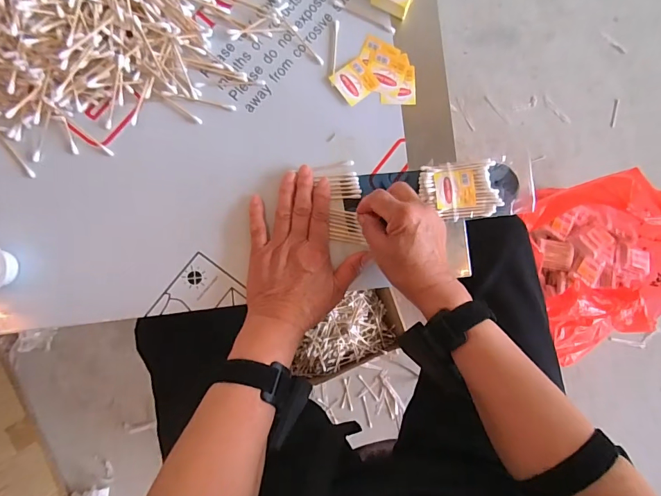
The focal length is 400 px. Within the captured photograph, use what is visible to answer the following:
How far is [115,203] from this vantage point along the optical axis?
0.435 meters

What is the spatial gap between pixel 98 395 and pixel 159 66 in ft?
2.262

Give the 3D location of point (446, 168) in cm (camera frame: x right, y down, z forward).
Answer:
(12.9, -8.7, 42.4)

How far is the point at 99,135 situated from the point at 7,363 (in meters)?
0.655

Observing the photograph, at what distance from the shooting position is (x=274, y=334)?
0.371 metres

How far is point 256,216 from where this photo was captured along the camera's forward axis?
41.9 cm

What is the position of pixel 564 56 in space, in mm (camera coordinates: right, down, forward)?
(564, -457, 902)

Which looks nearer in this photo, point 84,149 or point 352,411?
point 84,149

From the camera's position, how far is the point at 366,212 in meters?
0.395

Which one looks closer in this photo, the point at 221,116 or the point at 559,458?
the point at 559,458

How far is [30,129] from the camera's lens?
43.1 cm

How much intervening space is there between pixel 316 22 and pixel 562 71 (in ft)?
2.461

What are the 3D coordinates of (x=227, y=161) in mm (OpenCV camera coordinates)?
(-103, -88, 434)

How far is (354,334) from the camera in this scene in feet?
2.591

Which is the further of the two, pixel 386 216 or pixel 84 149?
pixel 84 149

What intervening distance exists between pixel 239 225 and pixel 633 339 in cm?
92.4

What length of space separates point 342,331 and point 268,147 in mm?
456

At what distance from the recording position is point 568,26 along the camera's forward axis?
90.7cm

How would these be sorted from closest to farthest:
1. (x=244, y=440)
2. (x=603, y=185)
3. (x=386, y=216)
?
(x=244, y=440), (x=386, y=216), (x=603, y=185)

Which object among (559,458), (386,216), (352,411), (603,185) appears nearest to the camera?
(559,458)

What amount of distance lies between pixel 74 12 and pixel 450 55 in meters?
0.750

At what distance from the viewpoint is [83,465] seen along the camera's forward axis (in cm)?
82.8

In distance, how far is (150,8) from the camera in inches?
16.59
